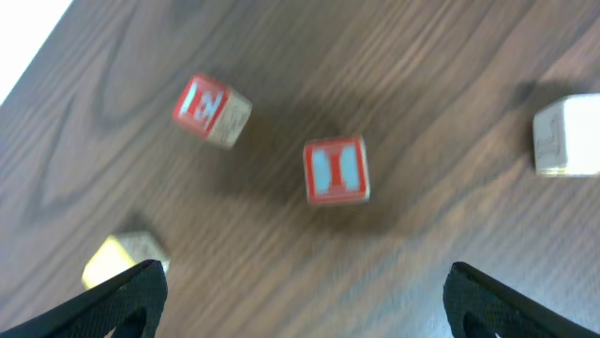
Operator: Estimate the distance that separates the spot at pixel (174, 211) and the spot at pixel (191, 54). Answer in m. Format: JSON
Robot: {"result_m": 0.114}
Operator: Estimate the camera's range to the spot at pixel (253, 182). Answer in m. Format: JSON
Robot: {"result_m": 0.197}
Operator: Guess how far the spot at pixel (578, 264) is from the lens. Answer in m. Format: JSON
Robot: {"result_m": 0.148}
Operator: What's the difference between how far the spot at pixel (106, 17) is and how far the spot at pixel (333, 120) is from the camera, in m? Format: JSON
Robot: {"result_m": 0.059}
Operator: How far apart, point to point, are the spot at pixel (333, 120) and the spot at pixel (504, 155), in m? Format: JSON
Robot: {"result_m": 0.096}
Operator: How much distance separates the camera from the spot at pixel (191, 54), in m? Format: JSON
Robot: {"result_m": 0.222}
Operator: Between the spot at pixel (504, 155) and the spot at pixel (174, 211), which is further from where the shot was taken? Format: JSON
Robot: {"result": "spot at pixel (174, 211)"}
Operator: I need the actual distance from the spot at pixel (578, 264) to the spot at pixel (253, 182), not the on-screen one. Answer in m. Format: JSON
Robot: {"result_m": 0.178}
